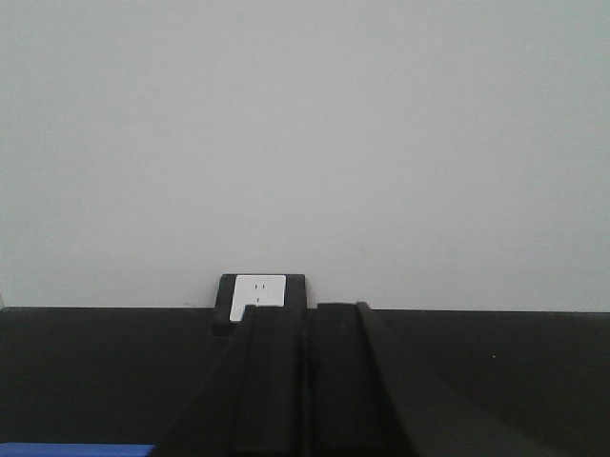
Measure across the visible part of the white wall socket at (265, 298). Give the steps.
True span ≈ 8.4 cm
Opposite edges: (233, 298), (283, 298)
Span in the image = 283 - 233 = 50 px
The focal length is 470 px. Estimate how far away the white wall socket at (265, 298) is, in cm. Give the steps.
Distance from the camera = focal length · true span / span in the image = 470 · 8.4 / 50 = 79.0 cm
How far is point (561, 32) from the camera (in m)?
0.68
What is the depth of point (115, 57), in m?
0.74
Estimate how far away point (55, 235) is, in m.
0.83
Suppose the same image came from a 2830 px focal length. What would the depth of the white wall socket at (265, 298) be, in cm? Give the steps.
Distance from the camera = focal length · true span / span in the image = 2830 · 8.4 / 50 = 475.4 cm
